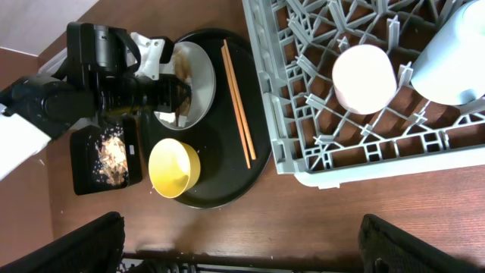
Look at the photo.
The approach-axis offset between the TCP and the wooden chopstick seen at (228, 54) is 42.8 cm.
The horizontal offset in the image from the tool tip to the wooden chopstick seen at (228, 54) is 2.6 cm left.
